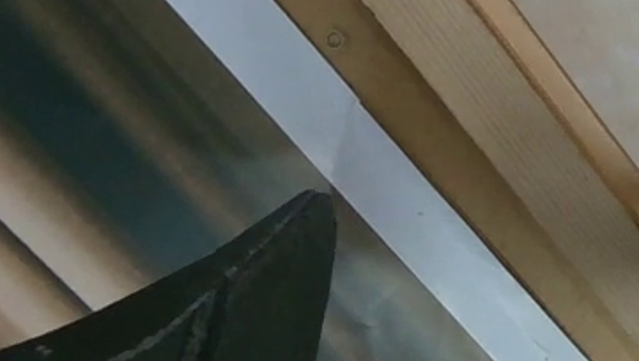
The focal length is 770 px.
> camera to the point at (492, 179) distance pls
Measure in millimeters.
about 155 mm
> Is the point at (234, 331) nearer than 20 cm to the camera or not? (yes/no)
yes
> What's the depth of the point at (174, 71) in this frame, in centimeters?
about 16.4 cm
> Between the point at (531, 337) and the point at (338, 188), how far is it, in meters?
about 0.053 m
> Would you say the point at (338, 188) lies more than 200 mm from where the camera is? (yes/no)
no
